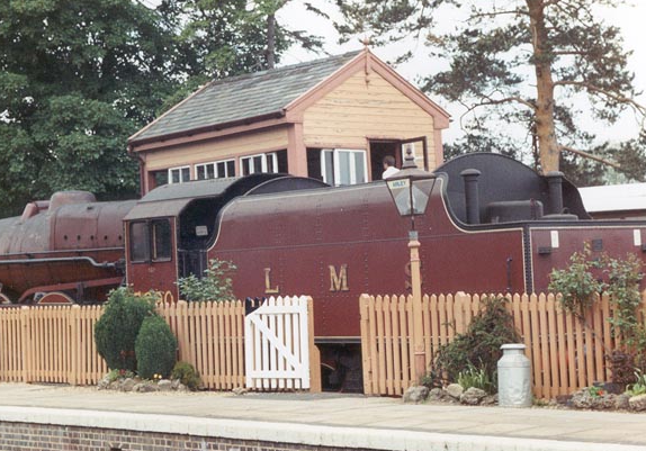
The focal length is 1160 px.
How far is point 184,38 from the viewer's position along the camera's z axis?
1558 inches

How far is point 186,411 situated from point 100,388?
4.33m

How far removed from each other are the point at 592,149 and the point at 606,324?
23.8 metres

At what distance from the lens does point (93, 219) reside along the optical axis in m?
23.0

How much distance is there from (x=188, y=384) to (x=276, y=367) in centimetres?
158

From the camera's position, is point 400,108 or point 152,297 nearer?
point 152,297

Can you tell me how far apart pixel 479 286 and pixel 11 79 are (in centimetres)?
2543

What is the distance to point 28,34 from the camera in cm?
3794

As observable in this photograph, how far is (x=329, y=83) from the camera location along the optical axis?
2539cm

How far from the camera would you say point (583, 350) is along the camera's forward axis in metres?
13.7

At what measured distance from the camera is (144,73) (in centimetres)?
4082

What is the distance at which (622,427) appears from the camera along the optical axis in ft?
35.8

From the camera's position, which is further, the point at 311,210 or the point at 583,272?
the point at 311,210

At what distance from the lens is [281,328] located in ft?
53.1

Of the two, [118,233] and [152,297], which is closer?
[152,297]

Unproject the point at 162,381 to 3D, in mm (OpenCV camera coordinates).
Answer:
(-2354, 2296, 17055)

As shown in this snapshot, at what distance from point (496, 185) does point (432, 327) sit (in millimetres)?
3250

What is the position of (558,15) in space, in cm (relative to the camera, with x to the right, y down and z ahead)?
(691, -617, 3429)

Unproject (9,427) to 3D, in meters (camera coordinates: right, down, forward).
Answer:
(-3.85, 2.49, 14.23)

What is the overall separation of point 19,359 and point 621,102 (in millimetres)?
20939

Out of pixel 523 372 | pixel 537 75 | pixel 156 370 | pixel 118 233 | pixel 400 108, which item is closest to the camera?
pixel 523 372

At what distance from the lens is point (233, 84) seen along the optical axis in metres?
29.0

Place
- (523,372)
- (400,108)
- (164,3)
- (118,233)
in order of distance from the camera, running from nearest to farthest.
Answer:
(523,372)
(118,233)
(400,108)
(164,3)
